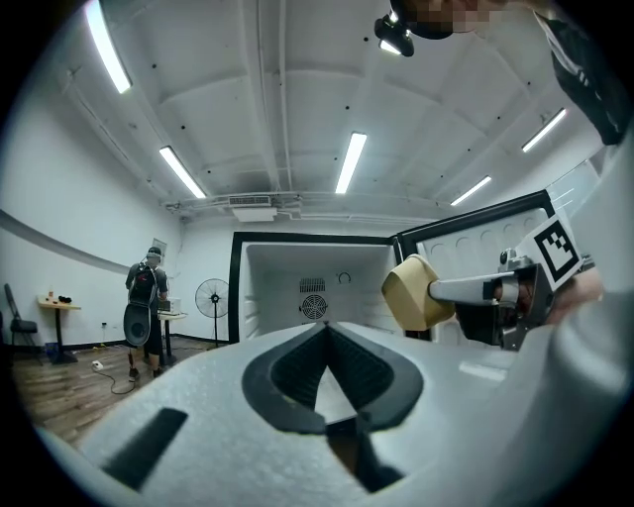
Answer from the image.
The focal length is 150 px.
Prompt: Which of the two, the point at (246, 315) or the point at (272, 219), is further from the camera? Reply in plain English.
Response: Farther: the point at (272, 219)

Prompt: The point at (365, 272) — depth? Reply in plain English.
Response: The camera is 20.2 in from the point at (365, 272).

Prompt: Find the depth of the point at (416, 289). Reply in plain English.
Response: Roughly 6.9 in.

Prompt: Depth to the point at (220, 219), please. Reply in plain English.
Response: Roughly 132.6 in.

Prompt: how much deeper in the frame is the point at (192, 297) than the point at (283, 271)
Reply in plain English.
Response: Something like 91.6 in.

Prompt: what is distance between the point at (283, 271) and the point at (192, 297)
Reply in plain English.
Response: Just about 150.9 in.

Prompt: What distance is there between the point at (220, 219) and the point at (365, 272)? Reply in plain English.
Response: Approximately 158.6 in.

